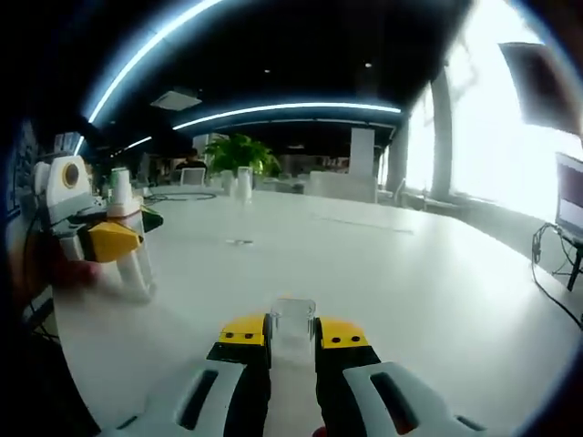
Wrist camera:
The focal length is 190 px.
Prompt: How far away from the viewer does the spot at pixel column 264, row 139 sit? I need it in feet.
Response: approx. 15.1 feet

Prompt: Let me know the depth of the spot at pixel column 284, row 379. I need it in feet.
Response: approx. 0.3 feet

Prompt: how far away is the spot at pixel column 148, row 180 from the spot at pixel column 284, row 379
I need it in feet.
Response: approx. 18.9 feet

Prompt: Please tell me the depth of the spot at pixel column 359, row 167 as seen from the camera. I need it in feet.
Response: approx. 15.0 feet

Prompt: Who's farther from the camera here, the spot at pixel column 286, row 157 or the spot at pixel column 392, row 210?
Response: the spot at pixel column 286, row 157

